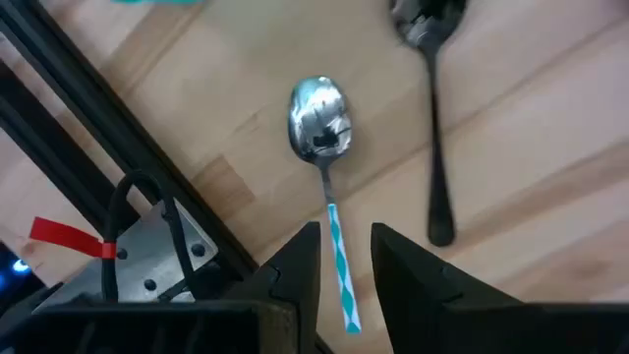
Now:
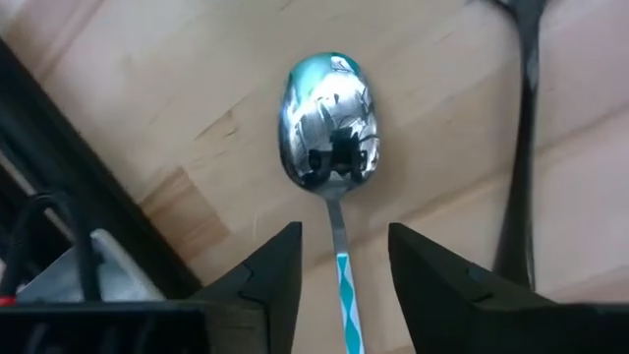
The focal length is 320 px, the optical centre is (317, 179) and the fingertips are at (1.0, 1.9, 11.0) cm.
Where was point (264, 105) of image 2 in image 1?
[277, 109]
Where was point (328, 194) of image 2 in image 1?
[320, 163]
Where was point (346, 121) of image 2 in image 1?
[330, 118]
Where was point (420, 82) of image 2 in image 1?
[372, 92]
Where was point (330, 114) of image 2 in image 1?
[320, 114]
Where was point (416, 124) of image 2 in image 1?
[372, 118]
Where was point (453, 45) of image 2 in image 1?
[390, 70]
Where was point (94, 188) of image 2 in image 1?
[163, 170]
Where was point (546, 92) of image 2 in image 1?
[445, 97]
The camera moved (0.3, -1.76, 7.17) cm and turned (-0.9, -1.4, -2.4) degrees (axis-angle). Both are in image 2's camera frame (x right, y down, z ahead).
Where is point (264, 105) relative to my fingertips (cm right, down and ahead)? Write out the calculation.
In image 1: (277, 109)
Lens distortion: small
Corrected for the turn = (277, 109) rotated by (0.9, 1.4, 2.4) degrees = (288, 102)
Shift in x = 288 - 264 = 24 px
Pixels from centre = 288 - 317 = -29 px
Depth = (focal length * move right - pixels from centre * move ahead) / shift = (320 * 0.3 - (-29) * 7.17) / 24 = (96 - (-207.93)) / 24 = 303.93 / 24 = 12.7 cm
Right of the camera = (x - centre x) * depth / focal length = (264 - 317) * 12.7 / 320 = -2.1 cm
Down from the camera = (y - centre y) * depth / focal length = (105 - 179) * 12.7 / 320 = -2.9 cm
Offset = (right, down, depth) - fingertips = (-2.1, -2.9, 12.7) - (1.0, 1.9, 11.0) = (-3.1, -4.8, 1.7) cm
Would closing now pinch that exact spot? no
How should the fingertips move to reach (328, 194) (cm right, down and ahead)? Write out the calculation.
In image 1: (320, 163)
Lens distortion: small
Corrected for the turn = (320, 163) rotated by (0.9, 1.4, 2.4) degrees = (329, 158)
Shift in y = 158 - 194 = -36 px
Pixels from centre = 158 - 179 = -21 px
Depth = (focal length * move down - pixels from centre * move ahead) / shift = (320 * (-1.76) - (-21) * 7.17) / (-36) = (-563.2 - (-150.57)) / (-36) = -412.63 / (-36) = 11.5 cm
Right of the camera = (x - centre x) * depth / focal length = (328 - 317) * 11.5 / 320 = 0.4 cm
Down from the camera = (y - centre y) * depth / focal length = (194 - 179) * 11.5 / 320 = 0.5 cm
Offset = (right, down, depth) - fingertips = (0.4, 0.5, 11.5) - (1.0, 1.9, 11.0) = (-0.6, -1.4, 0.5) cm
Would closing now pinch that exact spot? maybe
